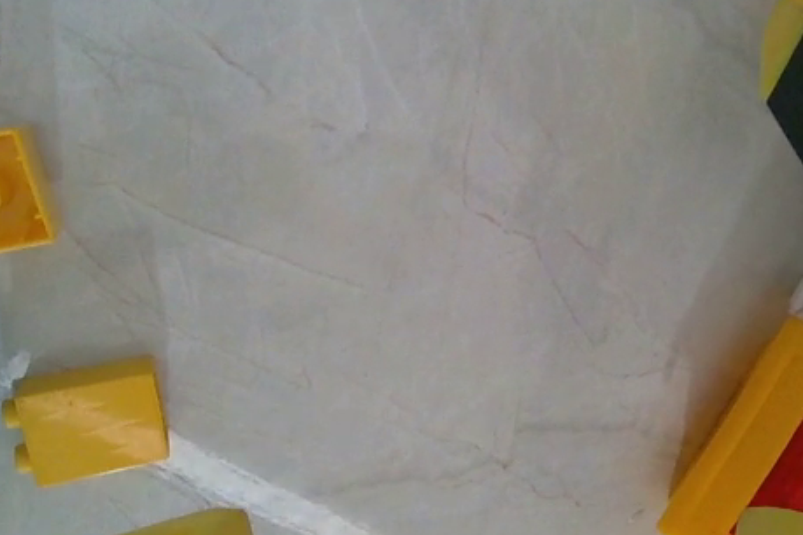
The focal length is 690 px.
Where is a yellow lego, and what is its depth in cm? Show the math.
Pixel: (91, 420)
Edges: (74, 371), (94, 474)
Span in pixels = √((94 - 74)² + (474 - 371)²) = 105 px
Actual span ≈ 3.4 cm
Distance = focal length · actual span / span in pixels = 690 · 3.4 / 105 = 22.3 cm
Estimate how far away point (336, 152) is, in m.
0.240
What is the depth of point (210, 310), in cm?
23.5
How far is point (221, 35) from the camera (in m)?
0.215
